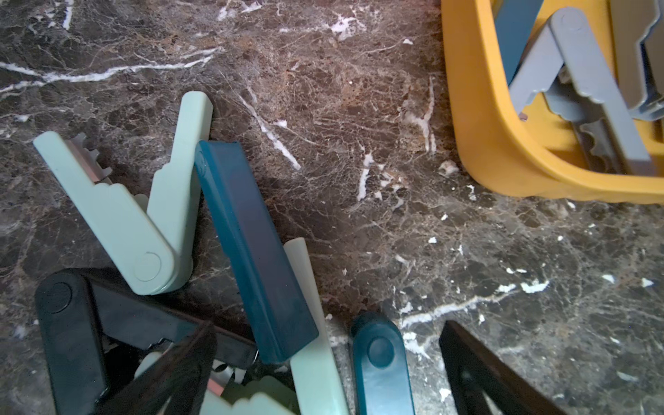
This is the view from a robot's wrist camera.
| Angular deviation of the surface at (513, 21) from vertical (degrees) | 87 deg |
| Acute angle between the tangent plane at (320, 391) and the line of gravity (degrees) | 90 deg |
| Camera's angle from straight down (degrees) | 13 deg |
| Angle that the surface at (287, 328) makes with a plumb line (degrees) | 53 deg |
